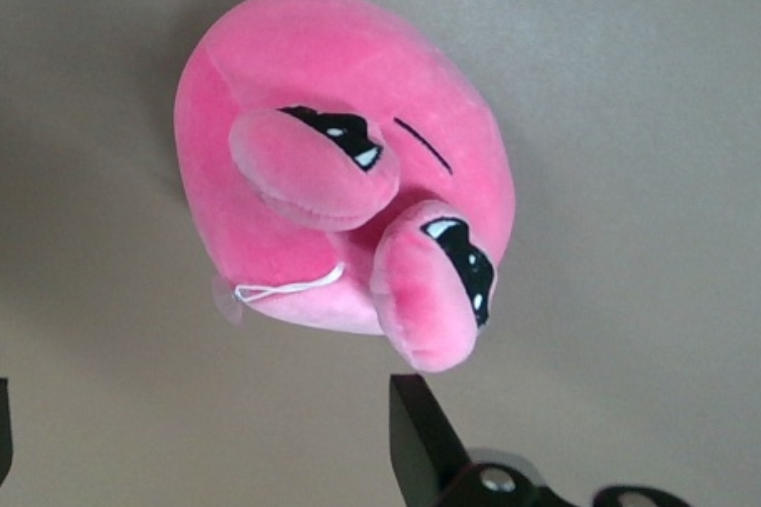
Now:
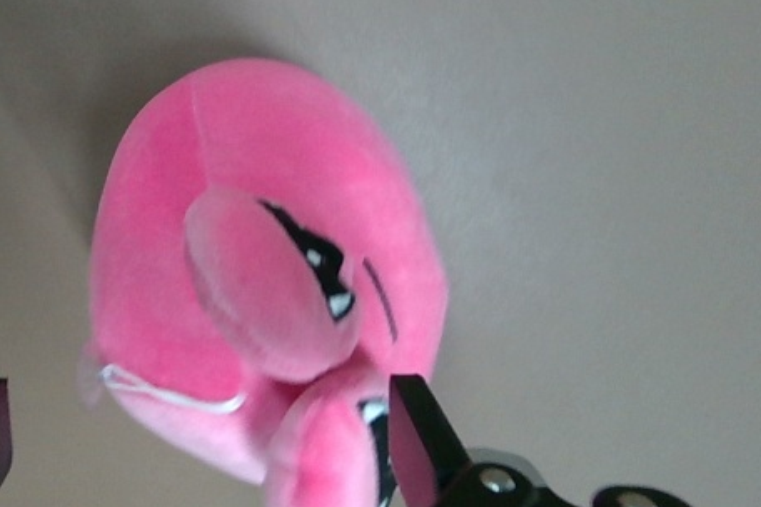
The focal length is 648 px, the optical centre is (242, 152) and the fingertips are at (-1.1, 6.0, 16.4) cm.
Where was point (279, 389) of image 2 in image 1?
[363, 244]
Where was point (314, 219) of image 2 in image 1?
[337, 104]
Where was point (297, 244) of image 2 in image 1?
[315, 126]
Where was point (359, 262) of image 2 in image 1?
[390, 121]
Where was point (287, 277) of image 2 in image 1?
[311, 153]
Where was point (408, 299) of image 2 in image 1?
[448, 134]
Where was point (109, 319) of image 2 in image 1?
[222, 252]
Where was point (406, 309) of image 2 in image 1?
[450, 142]
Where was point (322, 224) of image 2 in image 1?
[346, 104]
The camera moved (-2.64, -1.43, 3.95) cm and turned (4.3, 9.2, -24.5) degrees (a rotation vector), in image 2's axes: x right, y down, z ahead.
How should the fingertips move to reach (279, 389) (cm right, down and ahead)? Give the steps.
In image 1: (363, 244)
Lens distortion: small
Corrected for the turn = (363, 244) rotated by (-4.3, -9.2, 24.5) degrees = (202, 312)
Disparity in x = 202 - 279 = -77 px
Pixels from centre = 202 - 242 = -40 px
Depth = (focal length × move right - pixels from centre × move ahead) / disparity = (648 × (-2.64) - (-40) × 3.95) / (-77) = (-1710.72 - (-158)) / (-77) = -1552.72 / (-77) = 20.2 cm
Right of the camera = (x - centre x) × depth / focal length = (279 - 242) × 20.2 / 648 = 1.2 cm
Down from the camera = (y - centre y) × depth / focal length = (389 - 152) × 20.2 / 648 = 7.4 cm
Offset = (right, down, depth) - fingertips = (1.2, 7.4, 20.2) - (-1.1, 6.0, 16.4) = (2.3, 1.4, 3.8) cm
Is that point where the fingertips would close? no
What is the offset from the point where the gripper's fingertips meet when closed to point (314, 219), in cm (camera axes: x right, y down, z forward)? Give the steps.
In image 1: (337, 104)
Lens distortion: small
Corrected for the turn = (337, 104) rotated by (-4.3, -9.2, 24.5) degrees = (236, 173)
Disparity in x = 236 - 314 = -78 px
Pixels from centre = 236 - 242 = -6 px
Depth = (focal length × move right - pixels from centre × move ahead) / disparity = (648 × (-2.64) - (-6) × 3.95) / (-78) = (-1710.72 - (-23.7)) / (-78) = -1687.02 / (-78) = 21.6 cm
Right of the camera = (x - centre x) × depth / focal length = (314 - 242) × 21.6 / 648 = 2.4 cm
Down from the camera = (y - centre y) × depth / focal length = (219 - 152) × 21.6 / 648 = 2.2 cm
Offset = (right, down, depth) - fingertips = (2.4, 2.2, 21.6) - (-1.1, 6.0, 16.4) = (3.5, -3.8, 5.2) cm
Is that point where the fingertips would close? no
